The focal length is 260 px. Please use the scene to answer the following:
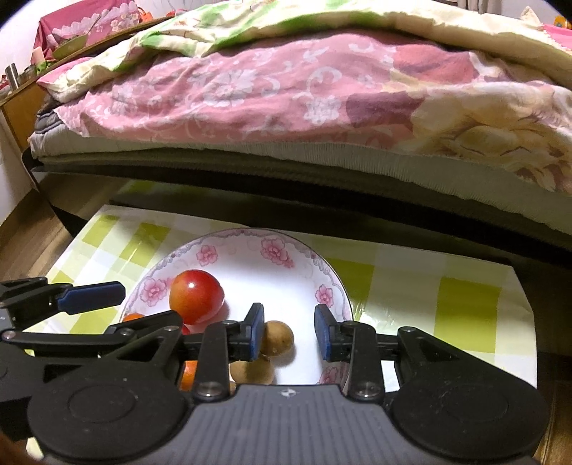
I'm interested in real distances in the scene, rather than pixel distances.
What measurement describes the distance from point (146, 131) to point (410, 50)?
0.705 feet

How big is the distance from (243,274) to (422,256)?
14.9 cm

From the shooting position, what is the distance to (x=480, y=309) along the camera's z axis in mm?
166

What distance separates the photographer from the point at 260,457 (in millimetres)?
37

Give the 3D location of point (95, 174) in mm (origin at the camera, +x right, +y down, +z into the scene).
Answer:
(-303, -117, 329)

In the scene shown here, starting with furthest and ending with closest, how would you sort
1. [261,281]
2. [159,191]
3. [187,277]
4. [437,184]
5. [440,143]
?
[159,191] > [261,281] > [187,277] > [437,184] > [440,143]

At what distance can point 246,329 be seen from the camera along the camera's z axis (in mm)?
105

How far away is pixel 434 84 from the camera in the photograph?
11.8 centimetres

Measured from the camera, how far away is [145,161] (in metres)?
0.282

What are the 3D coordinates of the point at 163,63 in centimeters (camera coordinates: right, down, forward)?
(-13.0, -19.5, 20.7)

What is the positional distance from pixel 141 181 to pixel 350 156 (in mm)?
250

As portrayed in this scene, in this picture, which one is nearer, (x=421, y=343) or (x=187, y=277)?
(x=421, y=343)

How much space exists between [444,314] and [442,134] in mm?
131

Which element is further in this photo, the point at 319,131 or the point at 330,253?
the point at 330,253

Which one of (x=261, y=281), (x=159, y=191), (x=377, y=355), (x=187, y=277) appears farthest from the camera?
(x=159, y=191)

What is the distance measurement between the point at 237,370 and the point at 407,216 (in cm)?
15.9

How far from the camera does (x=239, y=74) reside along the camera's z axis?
0.551ft

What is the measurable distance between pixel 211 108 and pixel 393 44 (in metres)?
0.139

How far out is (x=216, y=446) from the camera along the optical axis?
0.038m

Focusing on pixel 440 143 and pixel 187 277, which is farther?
pixel 187 277

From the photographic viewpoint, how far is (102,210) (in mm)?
355

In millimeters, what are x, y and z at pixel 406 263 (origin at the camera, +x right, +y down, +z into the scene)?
(95, 12, 199)

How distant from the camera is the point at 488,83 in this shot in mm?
92
